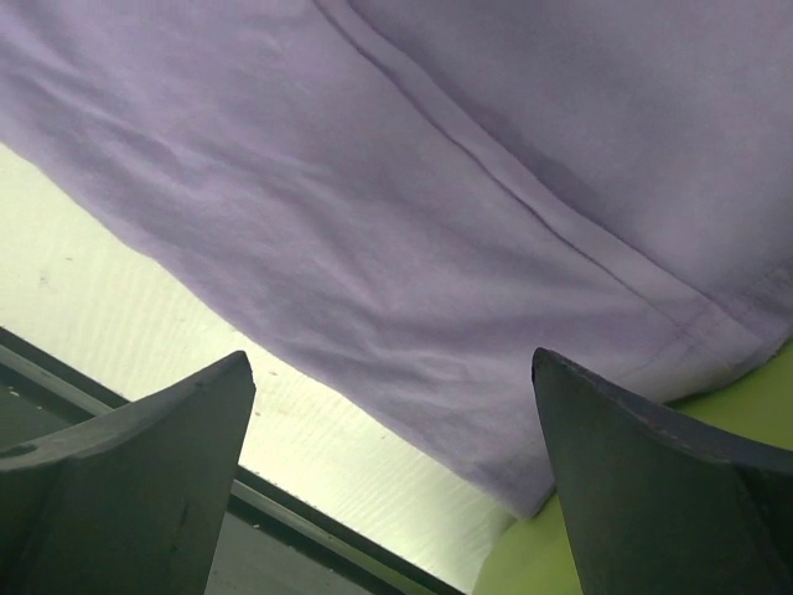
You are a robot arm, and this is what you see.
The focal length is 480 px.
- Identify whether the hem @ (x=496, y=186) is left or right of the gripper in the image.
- right
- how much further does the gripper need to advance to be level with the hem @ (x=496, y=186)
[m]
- 0.054m
